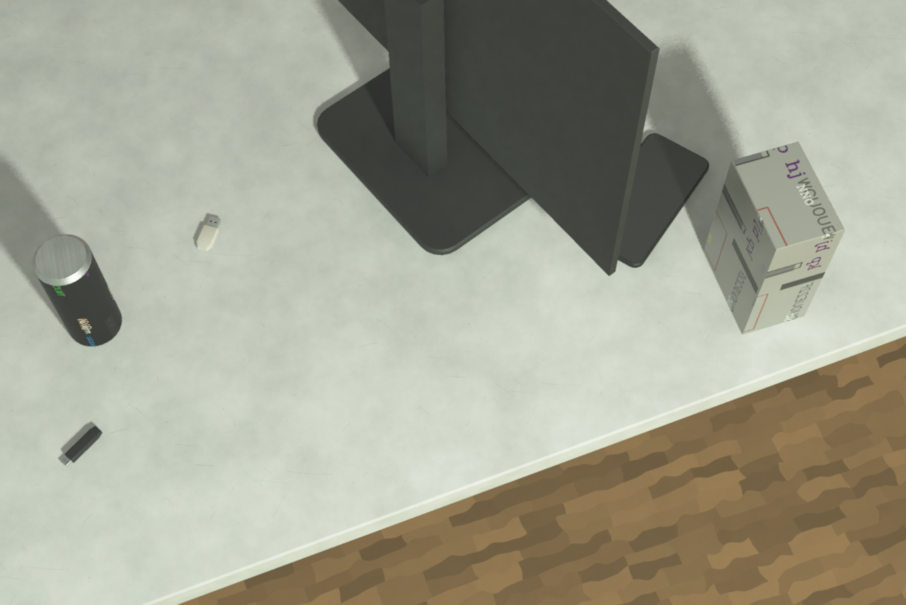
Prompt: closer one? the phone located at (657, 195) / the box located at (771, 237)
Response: the box

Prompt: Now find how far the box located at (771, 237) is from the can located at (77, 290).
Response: 62 centimeters

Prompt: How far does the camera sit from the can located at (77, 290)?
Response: 125 centimeters

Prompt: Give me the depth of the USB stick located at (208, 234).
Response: 140 centimeters

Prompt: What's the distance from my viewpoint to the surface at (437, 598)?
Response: 210 centimeters

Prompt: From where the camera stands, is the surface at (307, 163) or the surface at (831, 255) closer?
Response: the surface at (831, 255)

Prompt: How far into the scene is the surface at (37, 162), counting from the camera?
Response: 145 centimeters

